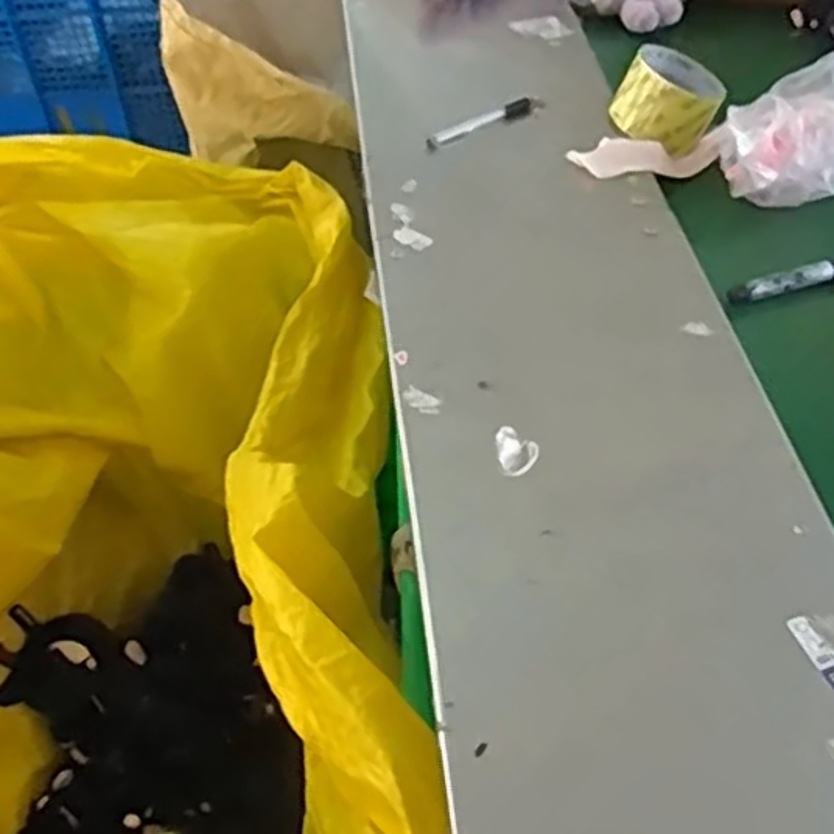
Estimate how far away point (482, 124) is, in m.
0.86
